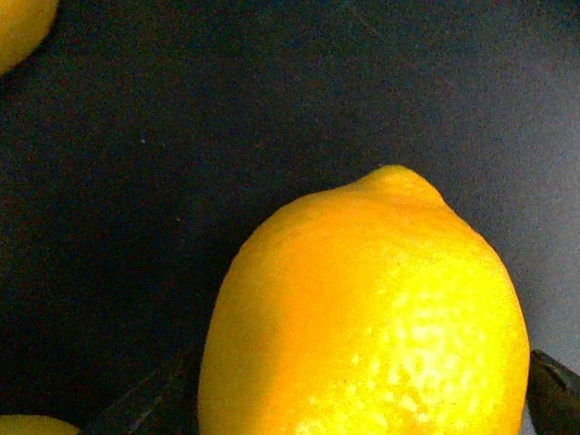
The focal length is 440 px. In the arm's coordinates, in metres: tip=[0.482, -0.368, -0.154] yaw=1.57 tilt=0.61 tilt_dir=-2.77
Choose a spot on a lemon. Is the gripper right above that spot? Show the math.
Lemon: pixel (369, 325)
Spot straight below the gripper: (360, 363)
Error right in the image ≈ 0.007 m
Error up in the image ≈ 0.012 m
Image right, in the arm's axes = (cos(yaw), sin(yaw)) = (cos(1.57), sin(1.57)) = (0.001, 1.000)
Image up, in the arm's axes = (-sin(yaw), cos(yaw)) = (-1.000, 0.001)
Move = error right × image right + error up × image up = 0.007 × (0.001, 1.000) + 0.012 × (-1.000, 0.001) = (-0.012, 0.007) m
Target = tip + move = (0.482, -0.368) + (-0.012, 0.007) = (0.470, -0.361) m
Length of the move = √((-0.012)² + 0.007²) = 0.014 m
Lined up (within 0.02 m)? 0.014 < 0.02, so yes
